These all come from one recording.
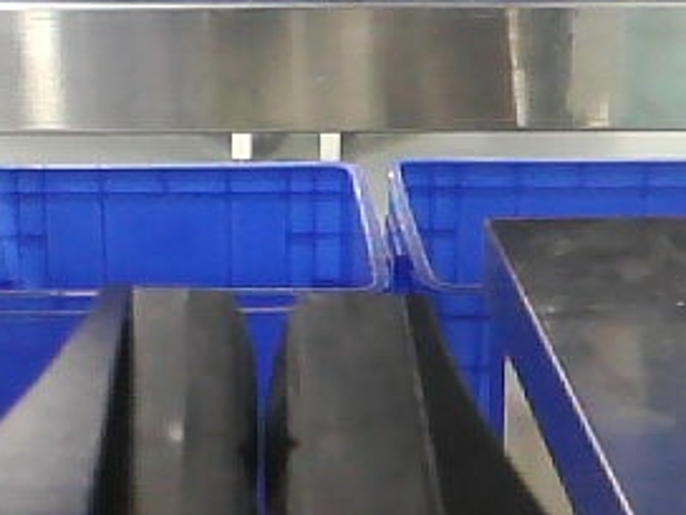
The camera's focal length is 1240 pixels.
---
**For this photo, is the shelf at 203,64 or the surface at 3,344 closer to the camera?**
shelf at 203,64

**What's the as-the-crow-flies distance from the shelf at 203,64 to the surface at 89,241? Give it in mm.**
805

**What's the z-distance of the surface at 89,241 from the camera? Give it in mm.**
1309

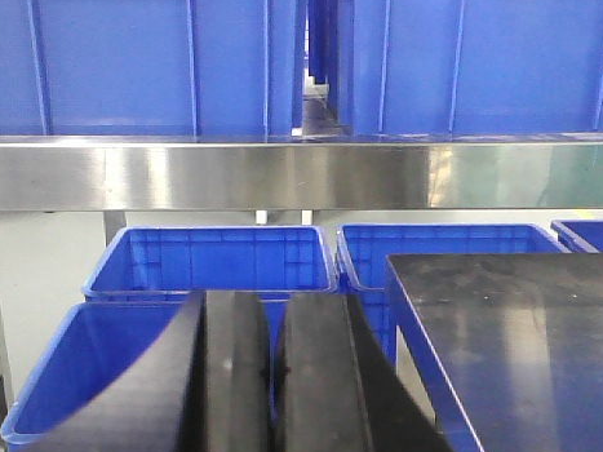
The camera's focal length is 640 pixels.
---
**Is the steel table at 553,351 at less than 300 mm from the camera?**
No

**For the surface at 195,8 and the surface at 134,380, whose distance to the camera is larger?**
surface at 195,8

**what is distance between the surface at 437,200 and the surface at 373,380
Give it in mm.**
490

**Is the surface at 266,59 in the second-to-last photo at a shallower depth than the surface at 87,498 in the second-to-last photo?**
No

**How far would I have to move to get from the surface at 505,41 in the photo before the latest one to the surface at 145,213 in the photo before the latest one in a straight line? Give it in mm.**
803

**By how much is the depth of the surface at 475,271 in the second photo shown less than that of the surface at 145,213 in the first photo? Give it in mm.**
727

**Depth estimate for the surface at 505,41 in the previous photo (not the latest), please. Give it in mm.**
549

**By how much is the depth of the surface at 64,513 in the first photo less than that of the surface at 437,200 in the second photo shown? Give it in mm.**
488

